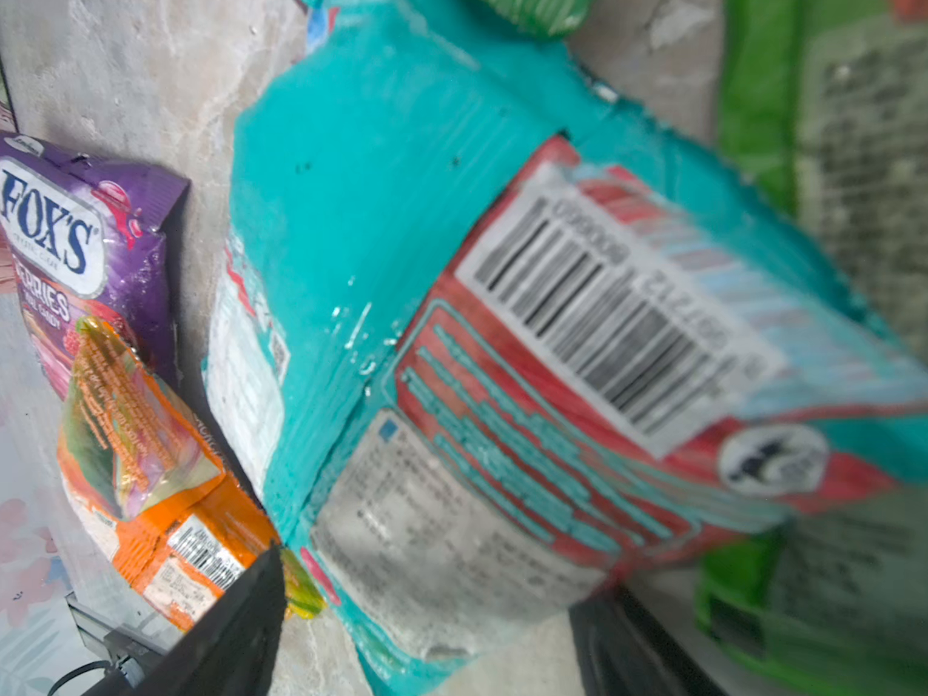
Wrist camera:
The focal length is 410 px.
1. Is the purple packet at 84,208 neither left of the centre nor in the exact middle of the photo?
no
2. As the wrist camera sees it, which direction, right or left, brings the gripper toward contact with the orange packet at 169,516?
left
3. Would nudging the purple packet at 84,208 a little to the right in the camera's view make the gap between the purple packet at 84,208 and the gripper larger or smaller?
smaller
